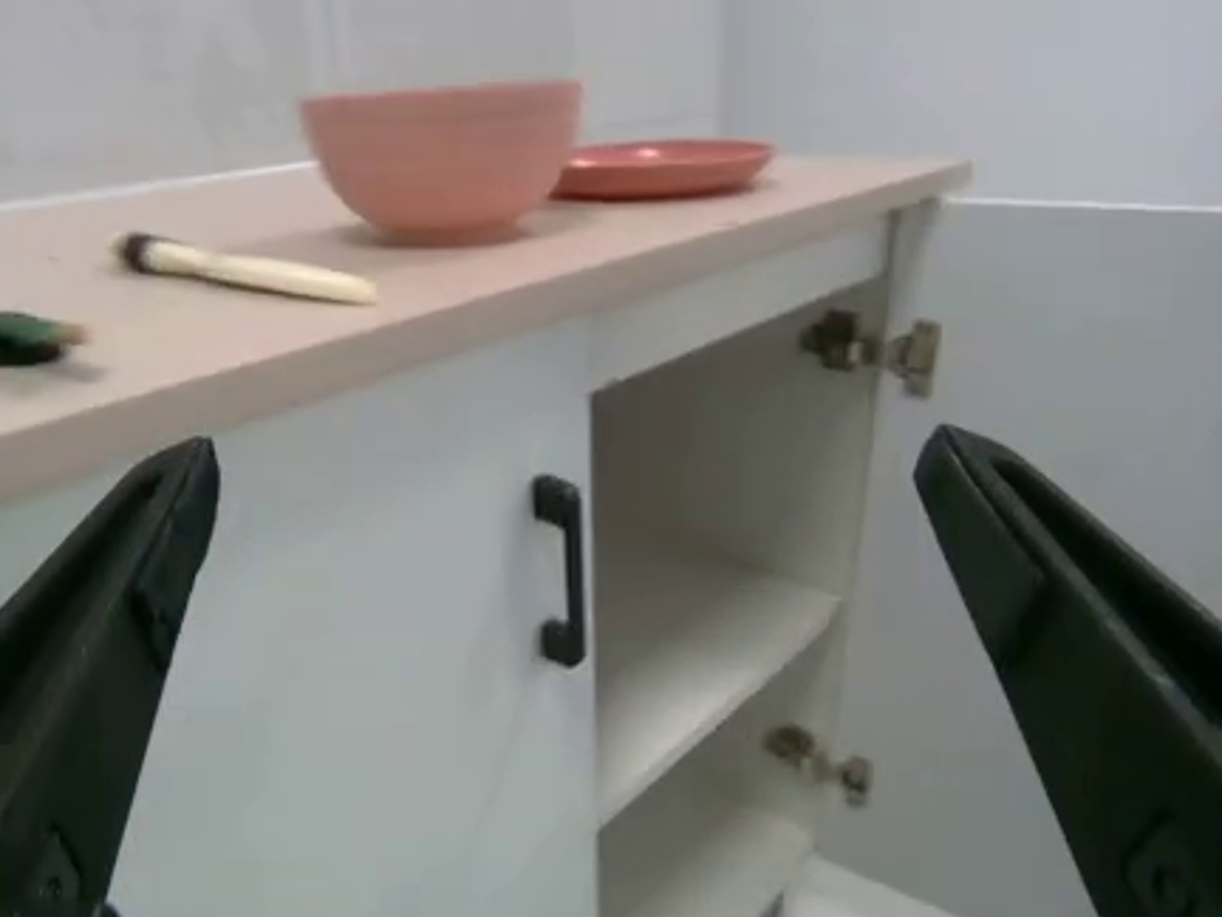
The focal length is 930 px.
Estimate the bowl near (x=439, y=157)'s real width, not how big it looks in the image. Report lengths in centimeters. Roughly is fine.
approximately 8 cm
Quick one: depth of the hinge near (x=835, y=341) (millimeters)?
approximately 741 mm
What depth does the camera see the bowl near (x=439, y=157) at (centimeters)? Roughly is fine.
approximately 44 cm
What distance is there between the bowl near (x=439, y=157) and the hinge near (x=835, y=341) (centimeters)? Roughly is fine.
approximately 43 cm
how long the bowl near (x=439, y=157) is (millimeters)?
approximately 124 mm
